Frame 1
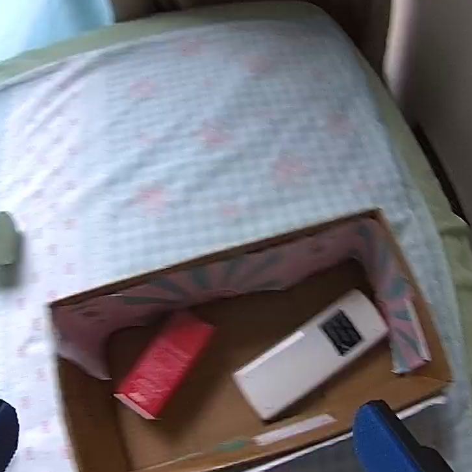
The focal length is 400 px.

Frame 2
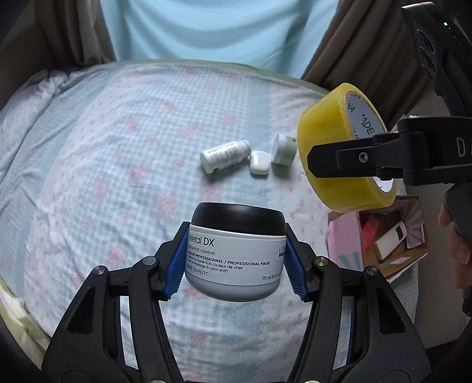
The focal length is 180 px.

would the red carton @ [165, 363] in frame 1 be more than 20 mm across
yes
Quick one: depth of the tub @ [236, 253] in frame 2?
The distance from the camera to the tub @ [236, 253] in frame 2 comes out to 73 mm.
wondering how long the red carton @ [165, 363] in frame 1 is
Judging from the image, the red carton @ [165, 363] in frame 1 is about 109 mm long.
